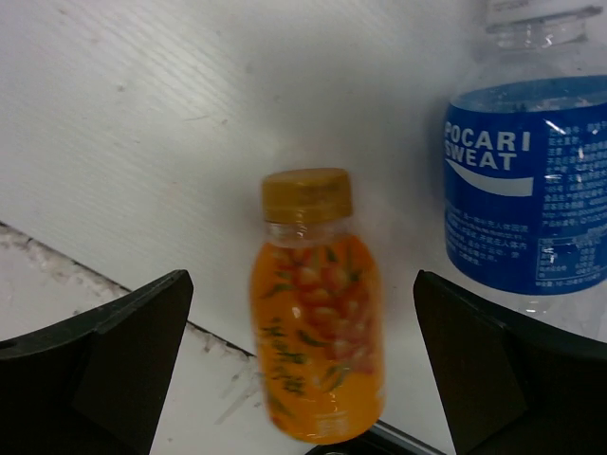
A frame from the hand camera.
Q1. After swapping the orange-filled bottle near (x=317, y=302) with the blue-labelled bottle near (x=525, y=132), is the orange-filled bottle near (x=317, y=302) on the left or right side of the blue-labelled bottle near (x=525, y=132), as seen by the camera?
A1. right

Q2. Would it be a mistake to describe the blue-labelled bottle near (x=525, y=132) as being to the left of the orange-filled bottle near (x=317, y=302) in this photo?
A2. yes

